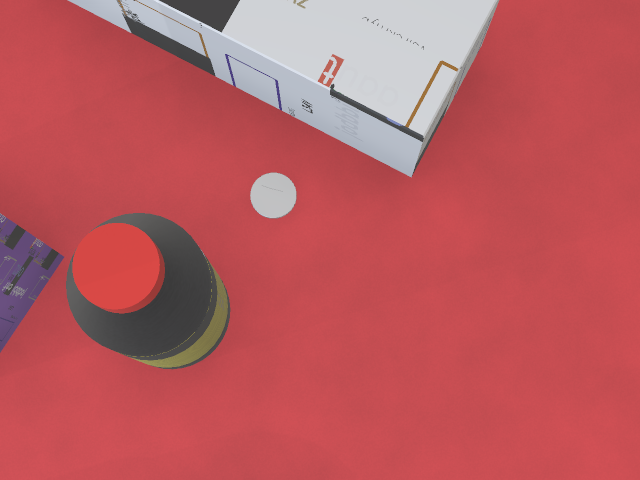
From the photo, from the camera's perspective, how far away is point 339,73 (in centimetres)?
48.5

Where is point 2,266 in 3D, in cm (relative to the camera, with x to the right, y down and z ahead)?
(-12.9, 1.1, 47.9)

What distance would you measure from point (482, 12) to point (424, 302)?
138mm

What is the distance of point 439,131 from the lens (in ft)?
1.839

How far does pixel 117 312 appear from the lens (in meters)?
0.411

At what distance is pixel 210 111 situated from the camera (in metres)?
0.563

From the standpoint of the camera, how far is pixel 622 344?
0.543m

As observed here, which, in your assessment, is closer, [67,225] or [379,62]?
[379,62]

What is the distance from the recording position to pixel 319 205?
1.821 ft

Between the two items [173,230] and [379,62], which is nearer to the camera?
[173,230]

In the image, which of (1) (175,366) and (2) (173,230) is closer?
(2) (173,230)

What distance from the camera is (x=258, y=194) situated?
55.4 cm

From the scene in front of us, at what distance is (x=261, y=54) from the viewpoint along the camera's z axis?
1.600ft

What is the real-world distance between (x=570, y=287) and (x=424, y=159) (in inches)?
3.57

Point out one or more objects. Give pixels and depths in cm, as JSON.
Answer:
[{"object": "coin", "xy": [273, 195], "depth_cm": 55.4}]

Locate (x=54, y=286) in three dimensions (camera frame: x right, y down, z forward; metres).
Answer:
(-0.124, 0.022, 0.550)

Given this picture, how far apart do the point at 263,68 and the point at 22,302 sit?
15.2cm

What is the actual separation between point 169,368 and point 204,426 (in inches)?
1.22
